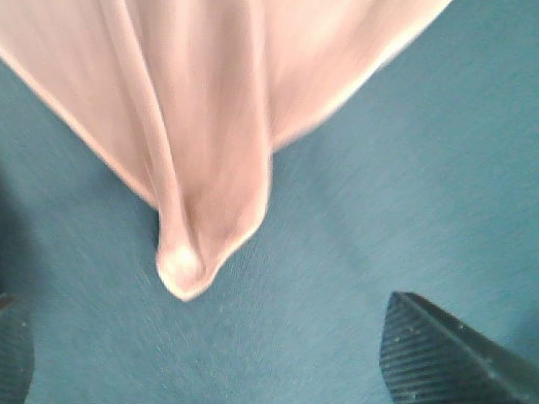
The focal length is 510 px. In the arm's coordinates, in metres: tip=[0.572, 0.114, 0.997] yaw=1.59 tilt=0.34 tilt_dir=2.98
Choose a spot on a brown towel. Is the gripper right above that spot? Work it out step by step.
Brown towel: at (184, 74)
Going straight down, the gripper lands at: (178, 231)
Error right in the picture ≈ 0.003 m
Error up in the picture ≈ 0.114 m
Picture right, in the arm's axes = (cos(yaw), sin(yaw)) = (cos(1.59), sin(1.59)) = (-0.019, 1.000)
Picture up, in the arm's axes = (-sin(yaw), cos(yaw)) = (-1.000, -0.019)
Move = error right × picture right + error up × picture up = 0.003 × (-0.019, 1.000) + 0.114 × (-1.000, -0.019) = (-0.114, 0.001) m
New position = tip + move = (0.572, 0.114) + (-0.114, 0.001) = (0.458, 0.115) m
Distance to move = √((-0.114)² + 0.001²) = 0.114 m
Lined up (within 0.02 m)? 0.114 ≥ 0.02, so no
